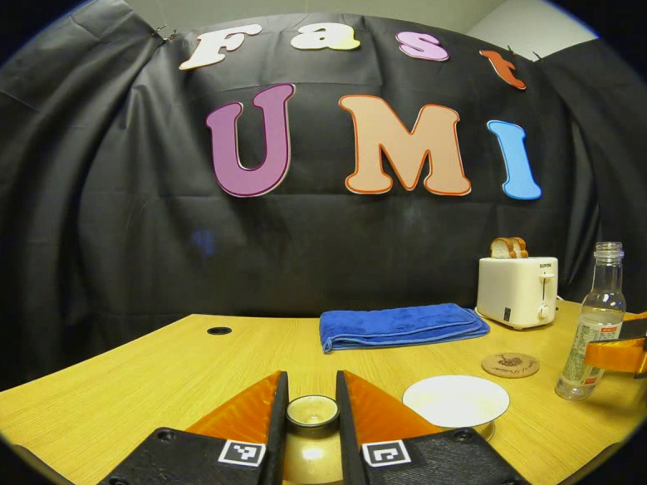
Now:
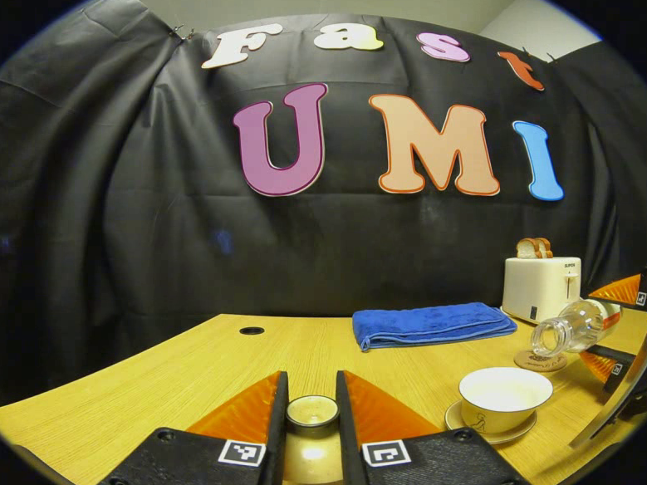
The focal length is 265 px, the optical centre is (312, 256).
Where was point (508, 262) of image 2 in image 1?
[482, 262]
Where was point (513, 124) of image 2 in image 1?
[488, 123]
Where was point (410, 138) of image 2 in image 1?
[379, 138]
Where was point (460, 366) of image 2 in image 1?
[424, 370]
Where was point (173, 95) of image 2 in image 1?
[149, 97]
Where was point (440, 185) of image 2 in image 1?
[408, 185]
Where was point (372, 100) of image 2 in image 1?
[342, 101]
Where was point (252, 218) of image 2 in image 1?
[223, 219]
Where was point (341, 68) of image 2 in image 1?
[315, 68]
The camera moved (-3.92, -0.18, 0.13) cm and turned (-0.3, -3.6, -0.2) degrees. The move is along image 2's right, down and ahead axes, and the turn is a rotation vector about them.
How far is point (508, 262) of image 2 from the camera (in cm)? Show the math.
Same point in image 1: (482, 262)
Lens distortion: too large to triangulate
Depth ≈ 55.1 cm
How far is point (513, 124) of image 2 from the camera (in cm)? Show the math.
Same point in image 1: (488, 123)
Lens distortion: too large to triangulate
Depth ≈ 53.8 cm
